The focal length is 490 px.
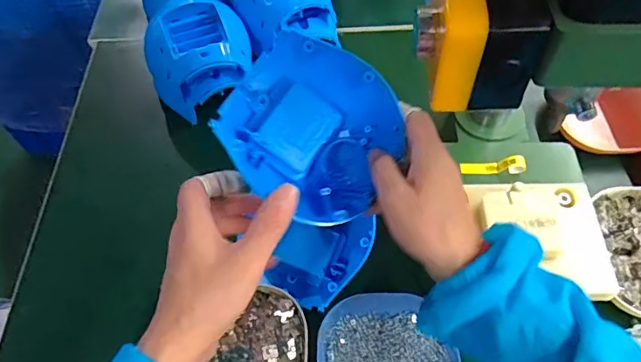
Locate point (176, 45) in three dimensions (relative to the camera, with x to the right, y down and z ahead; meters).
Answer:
(-0.171, -0.161, 0.587)

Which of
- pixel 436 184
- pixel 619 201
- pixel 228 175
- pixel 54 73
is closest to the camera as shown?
pixel 436 184

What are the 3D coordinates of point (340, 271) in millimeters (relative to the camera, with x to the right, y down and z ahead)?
(20, 91, 496)

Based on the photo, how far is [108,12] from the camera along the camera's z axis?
0.755 metres

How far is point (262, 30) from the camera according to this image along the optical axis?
0.627 metres

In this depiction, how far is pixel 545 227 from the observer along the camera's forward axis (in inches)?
16.91

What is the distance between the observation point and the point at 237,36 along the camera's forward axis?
0.606 metres

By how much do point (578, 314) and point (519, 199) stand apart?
15.2cm

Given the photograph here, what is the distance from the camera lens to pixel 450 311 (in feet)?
1.055

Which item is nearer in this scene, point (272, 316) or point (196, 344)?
point (196, 344)

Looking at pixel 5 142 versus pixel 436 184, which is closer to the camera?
pixel 436 184

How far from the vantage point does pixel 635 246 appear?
1.636 ft

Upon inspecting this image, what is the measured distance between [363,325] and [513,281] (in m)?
0.207

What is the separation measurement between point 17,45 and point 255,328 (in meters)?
0.939

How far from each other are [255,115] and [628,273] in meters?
0.397

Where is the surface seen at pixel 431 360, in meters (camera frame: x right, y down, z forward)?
(0.104, 0.168, 0.460)

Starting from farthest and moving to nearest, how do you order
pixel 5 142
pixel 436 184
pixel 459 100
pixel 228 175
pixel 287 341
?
pixel 5 142 > pixel 287 341 > pixel 228 175 > pixel 436 184 > pixel 459 100

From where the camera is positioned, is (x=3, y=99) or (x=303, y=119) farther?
(x=3, y=99)

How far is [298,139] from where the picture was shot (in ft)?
1.312

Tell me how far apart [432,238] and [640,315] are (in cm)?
27.8

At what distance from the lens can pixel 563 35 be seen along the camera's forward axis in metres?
0.233

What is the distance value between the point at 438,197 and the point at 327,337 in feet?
0.681

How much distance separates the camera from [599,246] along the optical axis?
44.4 centimetres
